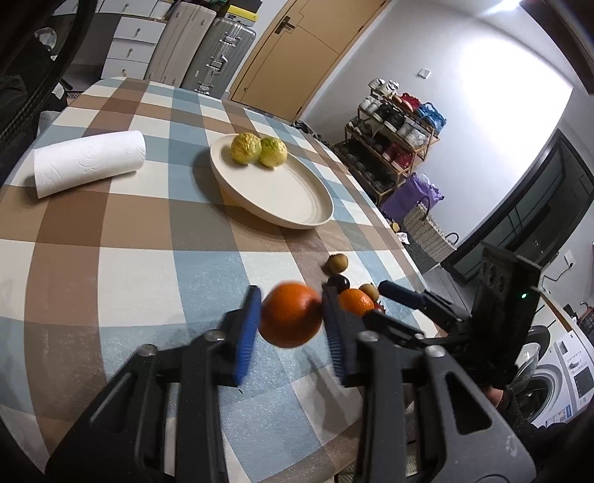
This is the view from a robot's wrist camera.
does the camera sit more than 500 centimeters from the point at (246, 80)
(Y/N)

N

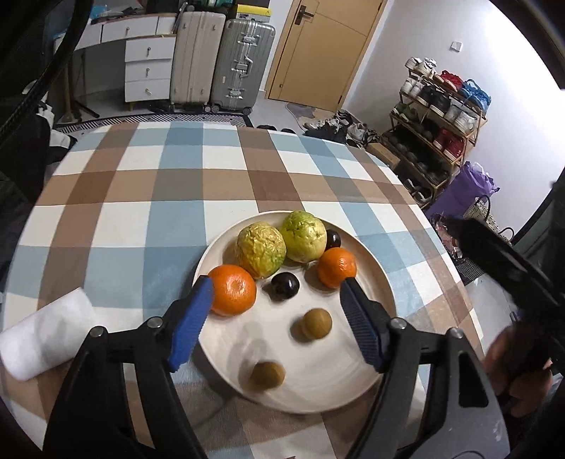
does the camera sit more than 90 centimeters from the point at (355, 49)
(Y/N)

Y

